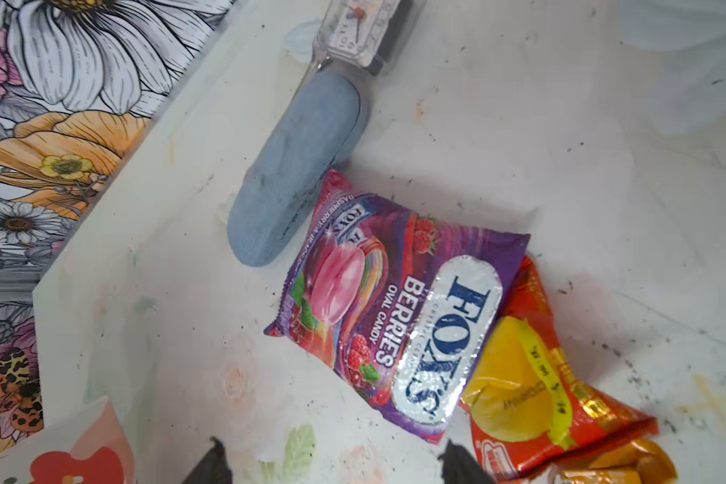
hey, in this photo is the red-yellow packet seen at (535, 400) on the left or right side of the small square clock-like tag seen at (365, 12)? Answer: right
Is the red-yellow packet seen at (535, 400) farther from or closer to the camera than the grey-blue oblong case seen at (299, 171)? State which. Answer: closer
In the image, should the small square clock-like tag seen at (365, 12) move up or down to reach the red-yellow packet seen at (535, 400)? Answer: down
